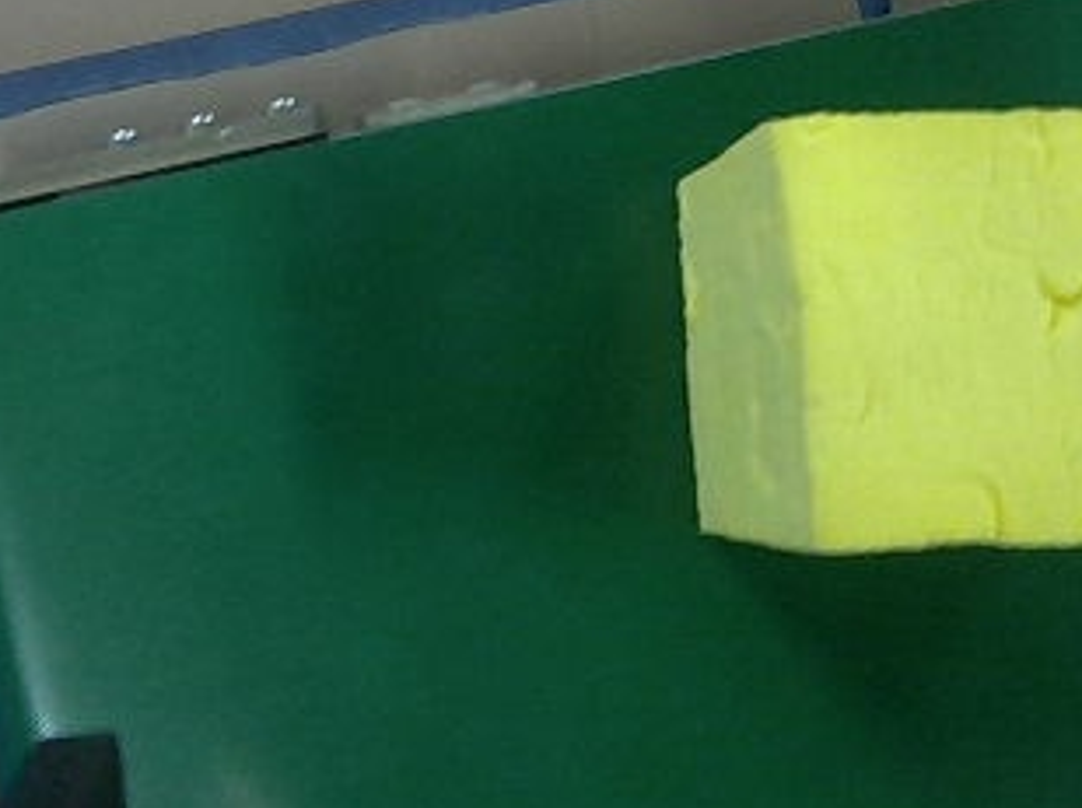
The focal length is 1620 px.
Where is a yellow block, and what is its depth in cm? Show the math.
Position in the image: (929, 295)
Edges: (931, 112), (945, 542)
Size in pixels = √((945 − 931)² + (542 − 112)²) = 430 px
Real size ≈ 5.9 cm
Depth = focal length × real size / size in pixels = 1620 × 5.9 / 430 = 22.2 cm
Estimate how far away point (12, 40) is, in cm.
34.9
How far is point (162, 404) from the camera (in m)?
0.27
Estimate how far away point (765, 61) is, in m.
0.29
